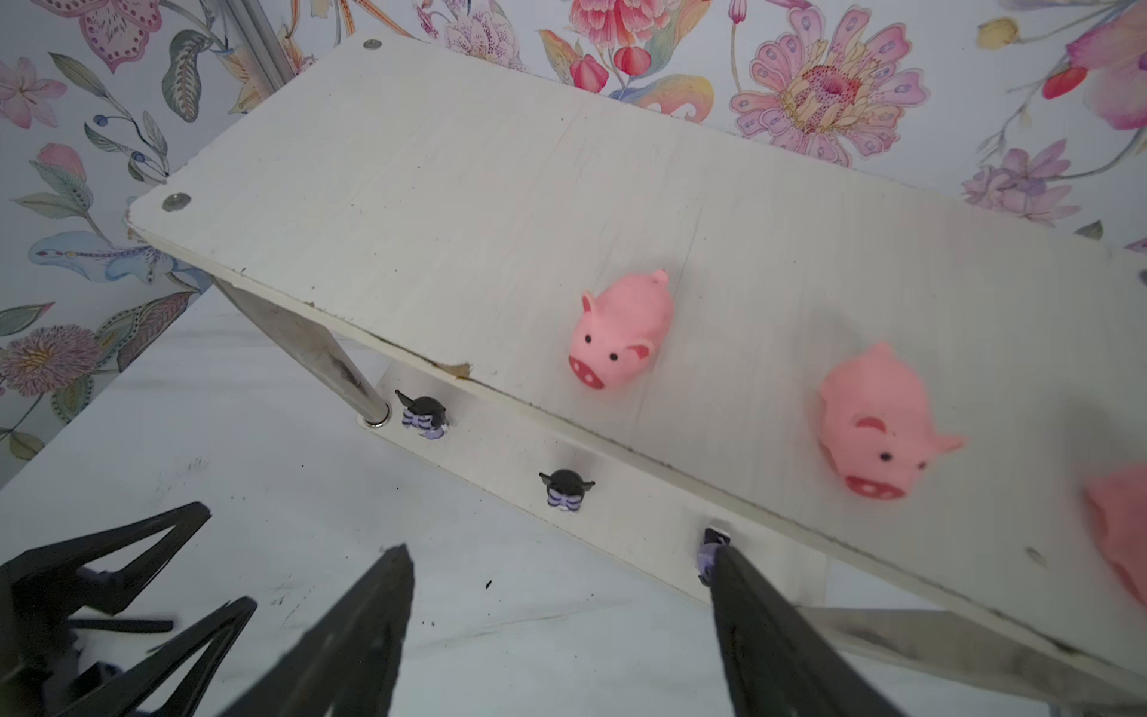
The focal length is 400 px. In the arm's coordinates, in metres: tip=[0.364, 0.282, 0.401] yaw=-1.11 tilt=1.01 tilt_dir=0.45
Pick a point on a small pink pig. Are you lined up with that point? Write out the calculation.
Small pink pig: pixel (623, 327)
Going straight down, the gripper lands at: (544, 591)
Offset right in the image ≈ 0.025 m
Offset up in the image ≈ 0.073 m
Image right, in the arm's axes = (cos(yaw), sin(yaw)) = (cos(-1.11), sin(-1.11)) = (0.445, -0.896)
Image up, in the arm's axes = (-sin(yaw), cos(yaw)) = (0.896, 0.445)
Move = offset right × image right + offset up × image up = 0.025 × (0.445, -0.896) + 0.073 × (0.896, 0.445) = (0.077, 0.010) m
New position = tip + move = (0.364, 0.282) + (0.077, 0.010) = (0.441, 0.292) m
Distance to move = √(0.077² + 0.010²) = 0.078 m
Lined up (within 0.02 m)? 0.078 ≥ 0.02, so no
